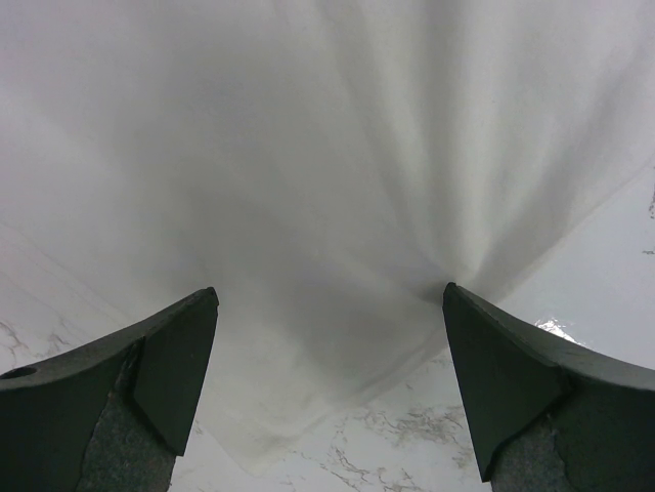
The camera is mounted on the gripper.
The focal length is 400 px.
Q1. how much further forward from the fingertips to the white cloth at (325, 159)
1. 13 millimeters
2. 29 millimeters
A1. 2

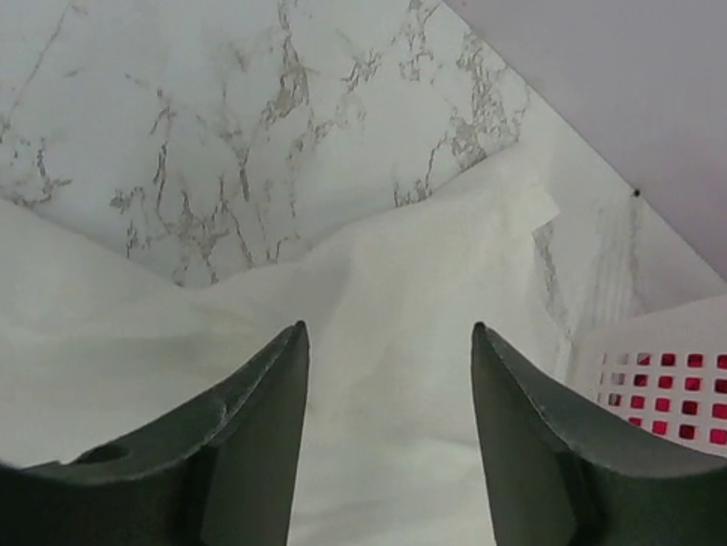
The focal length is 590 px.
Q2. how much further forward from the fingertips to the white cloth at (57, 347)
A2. 6 millimeters

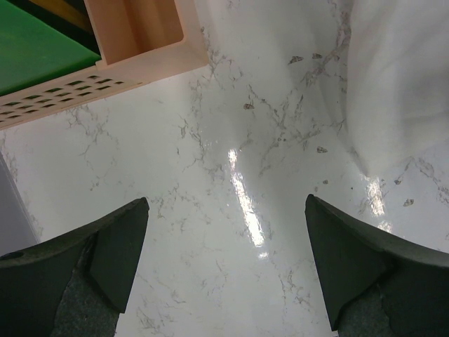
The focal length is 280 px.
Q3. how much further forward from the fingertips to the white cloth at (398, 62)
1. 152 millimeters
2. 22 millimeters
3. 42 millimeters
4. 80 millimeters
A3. 1

